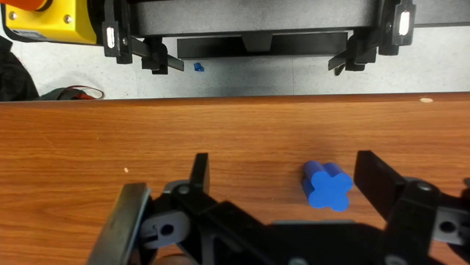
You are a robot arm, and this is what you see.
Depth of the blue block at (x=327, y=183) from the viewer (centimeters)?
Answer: approximately 25.0 centimeters
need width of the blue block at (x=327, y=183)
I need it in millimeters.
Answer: approximately 49 millimeters
